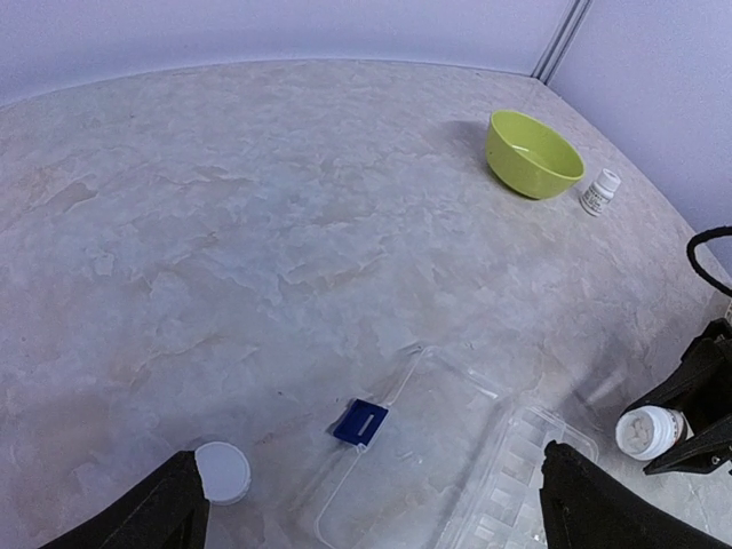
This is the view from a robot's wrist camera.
(1) What's the hand-relative offset to the round white cap near <224, 471>? Give it in inches. Digits only. Positive means right and up and forward.
Solution: (-2.6, -2.5, 1.7)
(2) Find the gripper displacement, left-right and up-down in the camera view, that aligns it with the small white bottle near <603, 188>. Give it in inches. Digits only. Use signs: + is right and up.
Solution: (10.3, 0.1)
(3) Along the line the hand is pointing, how far ahead of the fingertips does the green bowl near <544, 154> lie? Give it in inches. Digits only.
Solution: 14.4
(4) The green bowl, relative to the gripper: left side or right side?
Solution: right
